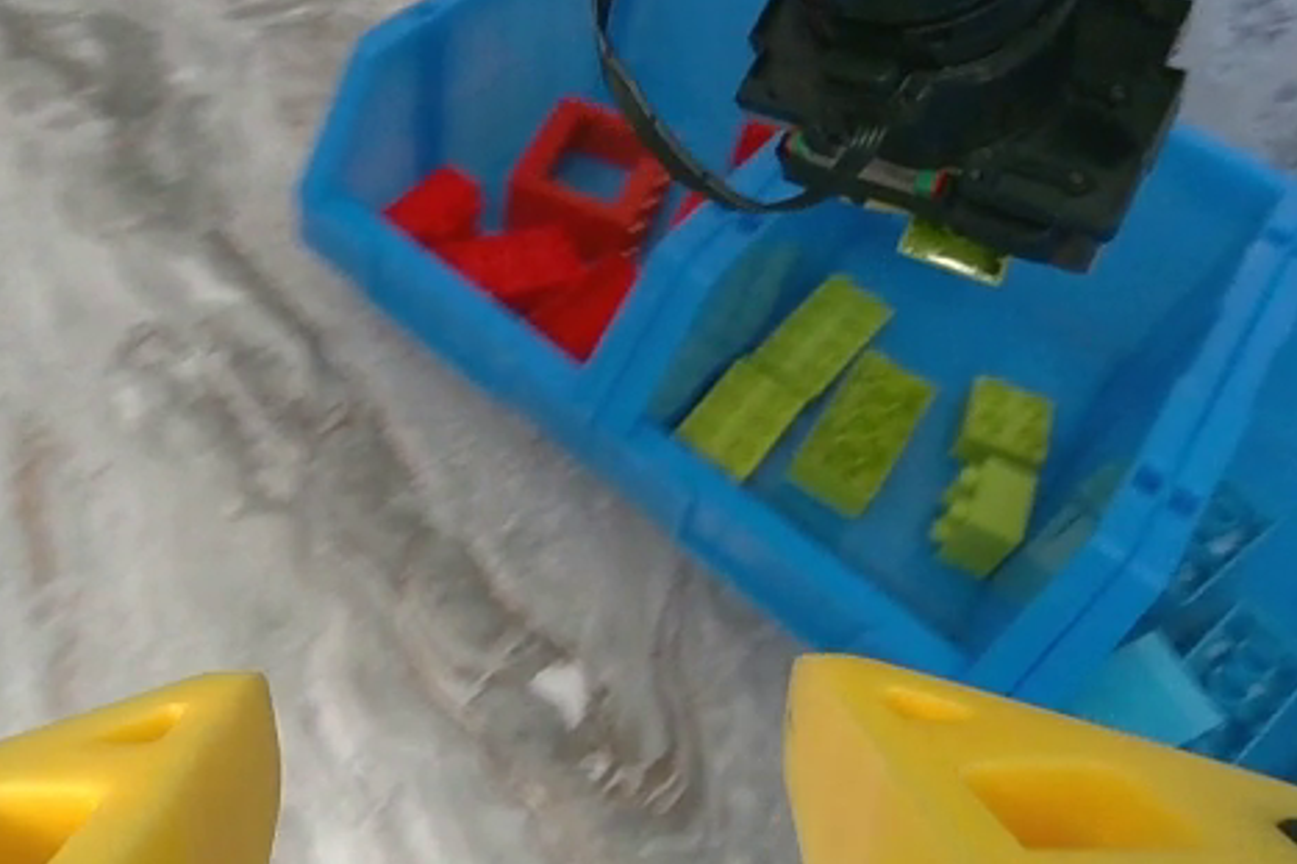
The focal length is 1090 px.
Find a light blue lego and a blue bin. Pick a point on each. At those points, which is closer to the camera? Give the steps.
Light blue lego: at (1140, 693), depth ~ 34.3 cm
Blue bin: at (473, 95), depth ~ 46.5 cm
Comparison: 34.3 < 46.5
Closer: light blue lego
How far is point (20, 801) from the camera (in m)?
0.071
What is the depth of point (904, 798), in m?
0.067
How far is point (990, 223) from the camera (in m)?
0.261
